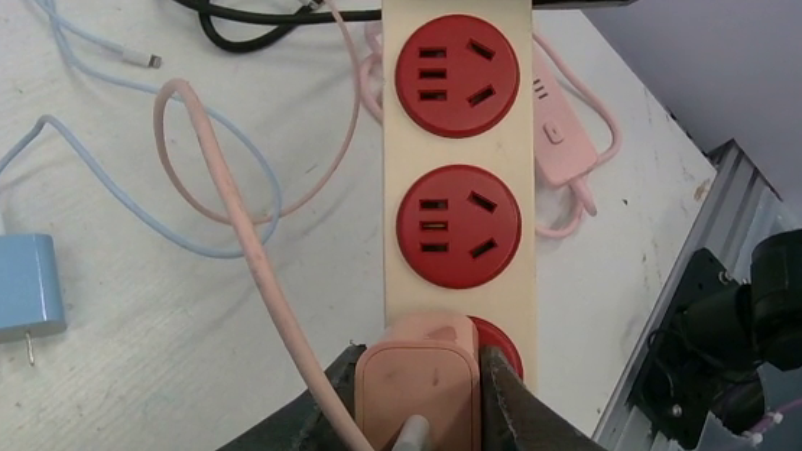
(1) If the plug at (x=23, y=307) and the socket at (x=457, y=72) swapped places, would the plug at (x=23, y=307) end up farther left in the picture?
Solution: No.
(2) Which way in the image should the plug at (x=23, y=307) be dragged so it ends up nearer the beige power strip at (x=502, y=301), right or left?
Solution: Right.
